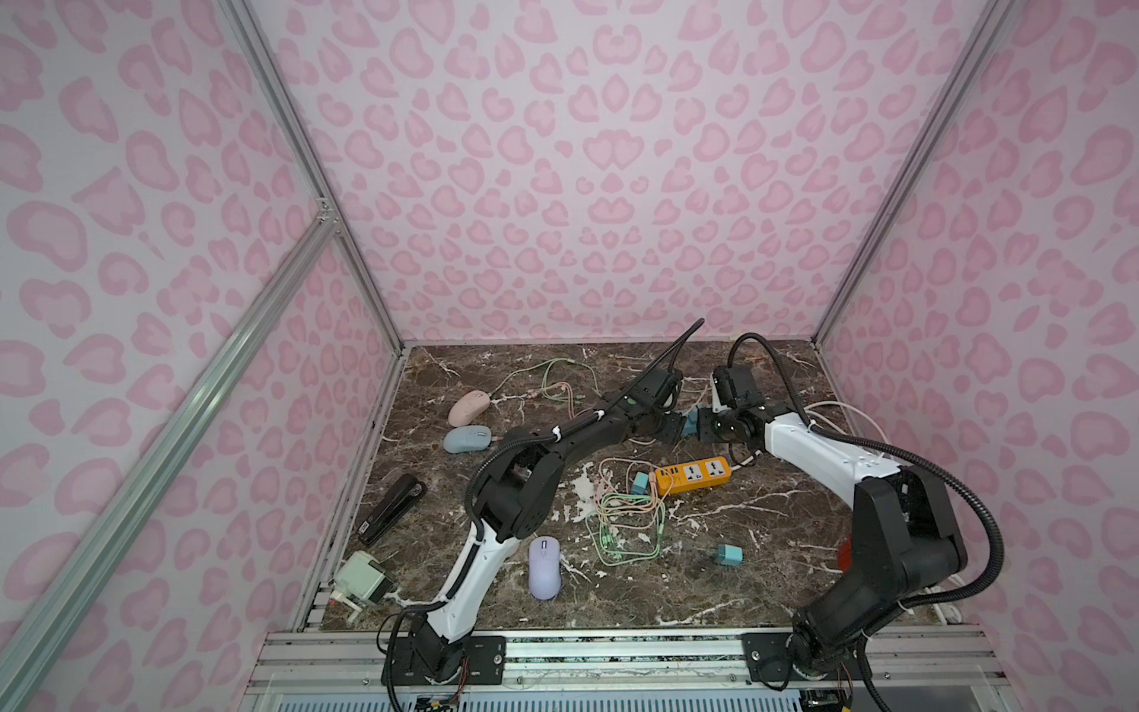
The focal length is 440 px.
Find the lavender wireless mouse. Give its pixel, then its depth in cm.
(544, 551), 84.3 cm
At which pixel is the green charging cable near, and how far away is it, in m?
(592, 527), 0.902 m
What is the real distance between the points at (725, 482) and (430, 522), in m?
0.627
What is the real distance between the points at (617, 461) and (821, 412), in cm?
51.4
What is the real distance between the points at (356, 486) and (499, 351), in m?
0.482
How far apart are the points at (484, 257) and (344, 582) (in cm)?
73.9
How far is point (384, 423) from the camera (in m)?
1.096
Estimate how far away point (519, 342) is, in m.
1.262
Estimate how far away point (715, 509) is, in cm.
92.7
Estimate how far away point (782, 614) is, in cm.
80.0
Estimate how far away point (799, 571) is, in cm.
84.6
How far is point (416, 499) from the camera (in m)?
0.942
